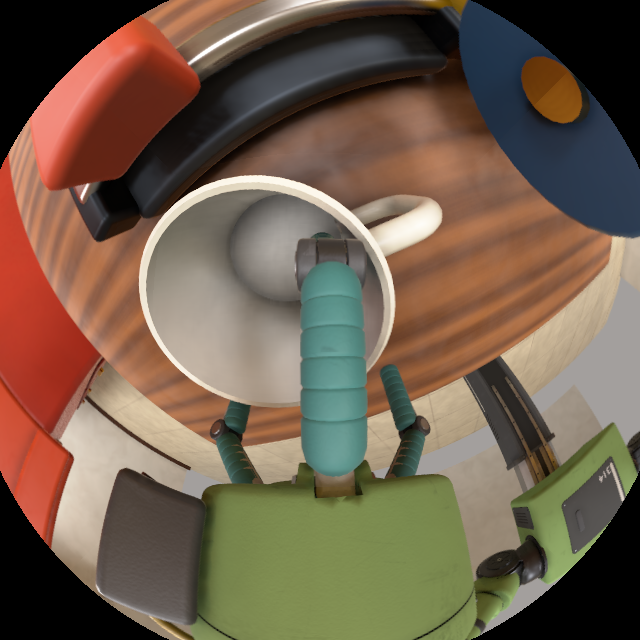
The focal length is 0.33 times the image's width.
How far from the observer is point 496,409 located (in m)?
0.440

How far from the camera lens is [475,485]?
2.841 metres

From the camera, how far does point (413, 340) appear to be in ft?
0.644

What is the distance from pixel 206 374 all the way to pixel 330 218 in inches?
4.56

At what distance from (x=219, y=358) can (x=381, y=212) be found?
0.114m

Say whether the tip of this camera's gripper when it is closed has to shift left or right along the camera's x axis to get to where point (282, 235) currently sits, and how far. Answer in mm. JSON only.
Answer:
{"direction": "left", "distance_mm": 25}

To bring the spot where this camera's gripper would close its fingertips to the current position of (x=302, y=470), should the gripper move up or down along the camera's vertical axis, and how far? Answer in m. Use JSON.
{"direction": "down", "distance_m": 0.020}

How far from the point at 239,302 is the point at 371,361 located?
9.7 centimetres

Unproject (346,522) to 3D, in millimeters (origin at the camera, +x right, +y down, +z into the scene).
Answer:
(4, 34, 24)

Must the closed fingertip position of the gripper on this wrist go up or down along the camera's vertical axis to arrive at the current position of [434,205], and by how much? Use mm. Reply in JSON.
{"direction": "up", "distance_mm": 53}

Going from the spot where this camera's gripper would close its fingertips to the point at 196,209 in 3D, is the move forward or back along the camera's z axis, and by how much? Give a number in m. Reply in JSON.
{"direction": "back", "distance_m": 0.080}

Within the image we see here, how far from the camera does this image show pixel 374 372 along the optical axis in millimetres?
220

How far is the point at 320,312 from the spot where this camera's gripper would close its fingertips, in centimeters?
9.1

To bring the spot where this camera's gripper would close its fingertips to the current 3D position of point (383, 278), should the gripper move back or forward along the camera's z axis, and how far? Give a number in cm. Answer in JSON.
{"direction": "back", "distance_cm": 7.4}

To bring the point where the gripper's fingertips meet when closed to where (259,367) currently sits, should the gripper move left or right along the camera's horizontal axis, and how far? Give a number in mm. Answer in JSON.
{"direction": "left", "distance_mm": 31}

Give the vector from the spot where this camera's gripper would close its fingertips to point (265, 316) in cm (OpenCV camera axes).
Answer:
(-3.7, -1.4, 1.0)

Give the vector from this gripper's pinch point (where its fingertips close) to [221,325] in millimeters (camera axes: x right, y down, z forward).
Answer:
(-55, -9, -21)

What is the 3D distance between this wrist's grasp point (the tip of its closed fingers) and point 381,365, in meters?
0.111

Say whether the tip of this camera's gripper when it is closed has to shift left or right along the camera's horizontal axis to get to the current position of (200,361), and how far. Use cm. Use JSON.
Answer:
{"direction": "left", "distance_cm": 5.5}

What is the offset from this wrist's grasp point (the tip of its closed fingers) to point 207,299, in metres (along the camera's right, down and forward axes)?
(-0.062, -0.023, -0.025)
